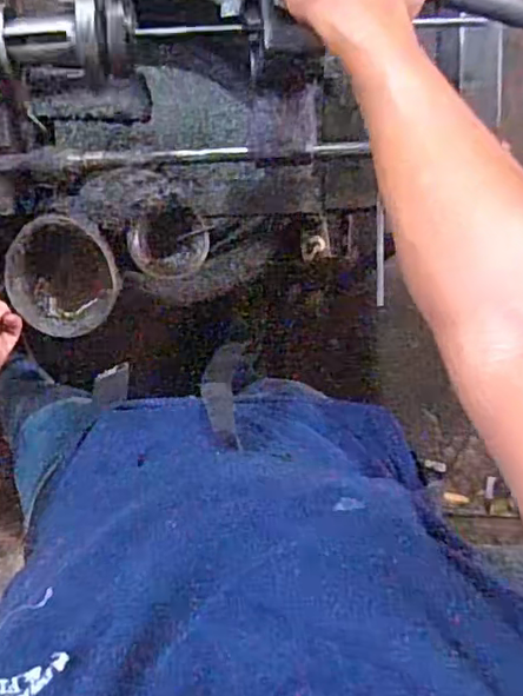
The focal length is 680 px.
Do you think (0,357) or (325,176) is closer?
(0,357)

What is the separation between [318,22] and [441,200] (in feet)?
0.510

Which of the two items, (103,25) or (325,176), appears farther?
(325,176)

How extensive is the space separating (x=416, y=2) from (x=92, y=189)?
1.151 ft

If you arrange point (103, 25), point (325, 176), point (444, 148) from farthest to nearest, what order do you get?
point (325, 176) → point (103, 25) → point (444, 148)

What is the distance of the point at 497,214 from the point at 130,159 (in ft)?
1.325

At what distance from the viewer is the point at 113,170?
655mm

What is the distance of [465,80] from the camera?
2.242ft

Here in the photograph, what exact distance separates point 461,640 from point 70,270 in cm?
53.7

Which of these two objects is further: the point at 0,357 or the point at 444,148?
the point at 0,357

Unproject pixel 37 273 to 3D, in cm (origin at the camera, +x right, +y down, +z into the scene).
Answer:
(-23.9, -7.9, 69.1)

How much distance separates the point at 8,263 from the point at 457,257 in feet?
1.595

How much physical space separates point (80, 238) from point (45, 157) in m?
0.089

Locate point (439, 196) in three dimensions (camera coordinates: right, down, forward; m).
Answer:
(0.092, -0.080, 0.366)

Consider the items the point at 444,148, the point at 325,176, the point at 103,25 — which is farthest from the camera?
the point at 325,176

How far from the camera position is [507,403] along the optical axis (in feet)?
1.046

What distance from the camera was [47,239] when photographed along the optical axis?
679 mm

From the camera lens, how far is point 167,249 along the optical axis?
72.6cm

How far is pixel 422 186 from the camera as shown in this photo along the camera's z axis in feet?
1.217

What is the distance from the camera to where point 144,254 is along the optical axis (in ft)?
2.361

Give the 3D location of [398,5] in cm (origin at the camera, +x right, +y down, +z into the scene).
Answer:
(8.5, -21.6, 43.1)

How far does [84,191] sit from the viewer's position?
2.158ft

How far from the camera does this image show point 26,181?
0.650m
